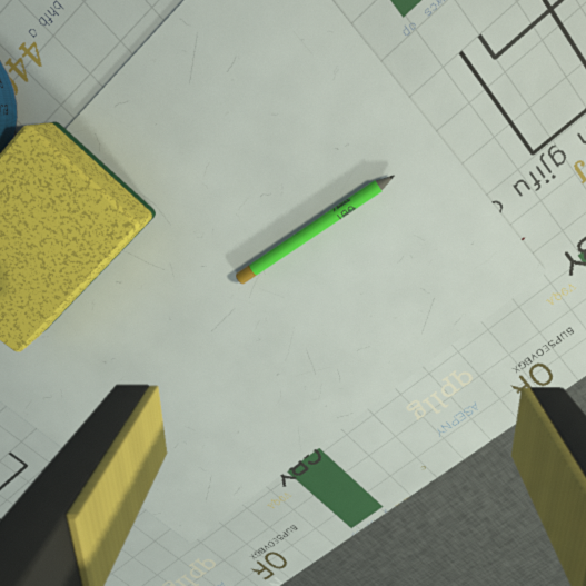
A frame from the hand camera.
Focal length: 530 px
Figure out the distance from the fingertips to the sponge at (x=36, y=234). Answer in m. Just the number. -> 0.250
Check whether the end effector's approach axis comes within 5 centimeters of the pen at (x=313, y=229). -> Yep.
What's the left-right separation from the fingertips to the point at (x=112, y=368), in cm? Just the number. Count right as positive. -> -15.2
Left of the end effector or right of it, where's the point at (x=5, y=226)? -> left
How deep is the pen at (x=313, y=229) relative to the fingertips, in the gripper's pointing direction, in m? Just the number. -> 0.217
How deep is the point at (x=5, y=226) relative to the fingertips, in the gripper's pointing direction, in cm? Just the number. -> 18.7
